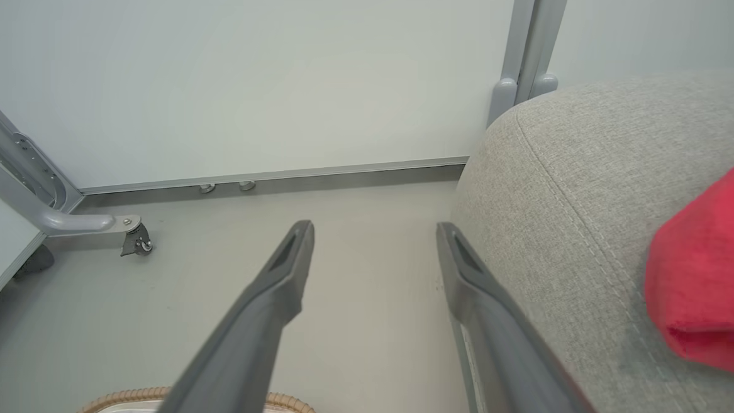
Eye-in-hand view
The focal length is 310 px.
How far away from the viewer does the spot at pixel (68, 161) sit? 674 mm
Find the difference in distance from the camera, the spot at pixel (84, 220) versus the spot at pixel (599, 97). 370 mm
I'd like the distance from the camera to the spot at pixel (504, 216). 260 mm
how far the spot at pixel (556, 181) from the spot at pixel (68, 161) 945 mm
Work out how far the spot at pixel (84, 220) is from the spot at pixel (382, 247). 638 mm
